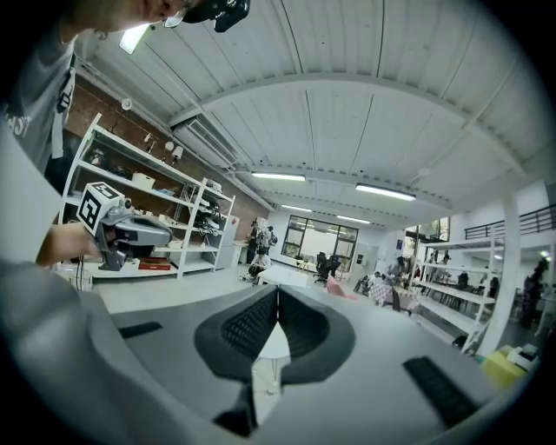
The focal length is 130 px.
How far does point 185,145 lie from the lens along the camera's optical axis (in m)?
1.696

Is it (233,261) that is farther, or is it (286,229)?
(286,229)

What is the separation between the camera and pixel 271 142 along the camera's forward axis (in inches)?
69.73

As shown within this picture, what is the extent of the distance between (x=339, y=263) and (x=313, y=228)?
1531mm

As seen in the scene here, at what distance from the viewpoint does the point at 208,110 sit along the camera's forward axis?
126.9 cm

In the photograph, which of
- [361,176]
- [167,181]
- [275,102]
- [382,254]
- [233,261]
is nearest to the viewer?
[275,102]

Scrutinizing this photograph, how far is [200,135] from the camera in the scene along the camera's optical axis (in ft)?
4.777

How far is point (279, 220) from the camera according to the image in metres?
4.729

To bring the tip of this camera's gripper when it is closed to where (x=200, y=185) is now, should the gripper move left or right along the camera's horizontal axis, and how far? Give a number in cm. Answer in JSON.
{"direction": "left", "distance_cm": 119.3}

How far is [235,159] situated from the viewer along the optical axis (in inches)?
86.91

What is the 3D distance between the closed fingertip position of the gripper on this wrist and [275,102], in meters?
1.633

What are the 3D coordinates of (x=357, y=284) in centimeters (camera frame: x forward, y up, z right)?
(336.6, -194.1, 239.3)

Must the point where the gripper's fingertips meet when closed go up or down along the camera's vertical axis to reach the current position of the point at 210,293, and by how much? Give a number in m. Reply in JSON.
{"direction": "down", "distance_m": 1.030}

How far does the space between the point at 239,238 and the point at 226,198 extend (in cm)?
189.4

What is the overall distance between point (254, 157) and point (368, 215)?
342.8cm

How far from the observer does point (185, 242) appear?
170.1cm

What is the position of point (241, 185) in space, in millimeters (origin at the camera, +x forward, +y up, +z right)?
(3127, 882, -918)

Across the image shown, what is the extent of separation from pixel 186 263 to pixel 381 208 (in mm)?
4637

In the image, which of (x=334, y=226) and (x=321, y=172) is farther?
(x=334, y=226)

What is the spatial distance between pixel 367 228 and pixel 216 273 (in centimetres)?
479.9

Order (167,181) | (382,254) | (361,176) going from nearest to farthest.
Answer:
(167,181) → (361,176) → (382,254)

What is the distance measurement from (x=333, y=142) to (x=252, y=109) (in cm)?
108.1

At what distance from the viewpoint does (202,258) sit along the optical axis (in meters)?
2.549

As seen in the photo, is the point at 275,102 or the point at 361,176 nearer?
the point at 275,102

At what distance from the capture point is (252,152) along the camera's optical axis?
2150mm

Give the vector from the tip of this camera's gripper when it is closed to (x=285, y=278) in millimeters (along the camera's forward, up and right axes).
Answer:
(1266, -590, 82)

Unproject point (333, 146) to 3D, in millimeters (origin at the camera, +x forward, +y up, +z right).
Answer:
(1538, 1001, 734)
